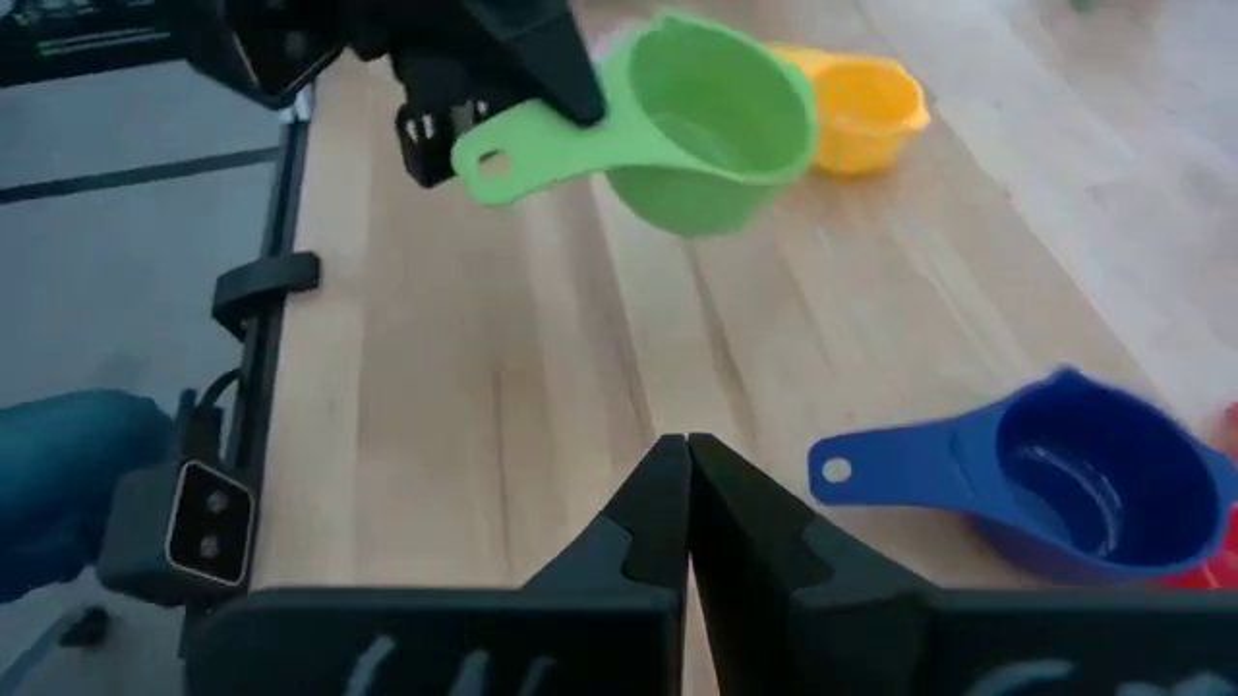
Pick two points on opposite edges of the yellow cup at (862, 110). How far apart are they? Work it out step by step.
Actual size ~ 7.1 cm
Opposite edges: (841, 55), (884, 169)
Size in the image = sqrt((884 - 841)**2 + (169 - 55)**2) = 122 px
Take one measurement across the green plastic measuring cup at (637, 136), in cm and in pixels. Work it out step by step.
Actual size ~ 6.5 cm
Opposite edges: (600, 73), (696, 234)
Size in the image = sqrt((696 - 600)**2 + (234 - 73)**2) = 187 px
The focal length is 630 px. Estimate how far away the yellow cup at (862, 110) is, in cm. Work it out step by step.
Depth = focal length * actual size / size in the image = 630 * 7.1 / 122 = 36.7 cm
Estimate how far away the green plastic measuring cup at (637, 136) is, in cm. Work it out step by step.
Depth = focal length * actual size / size in the image = 630 * 6.5 / 187 = 21.9 cm
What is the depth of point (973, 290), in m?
0.317
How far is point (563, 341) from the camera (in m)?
0.317
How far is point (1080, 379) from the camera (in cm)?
23.6
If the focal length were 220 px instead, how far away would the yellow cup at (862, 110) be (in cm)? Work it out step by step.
Depth = focal length * actual size / size in the image = 220 * 7.1 / 122 = 12.8 cm
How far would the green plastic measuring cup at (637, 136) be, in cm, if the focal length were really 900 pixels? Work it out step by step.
Depth = focal length * actual size / size in the image = 900 * 6.5 / 187 = 31.3 cm
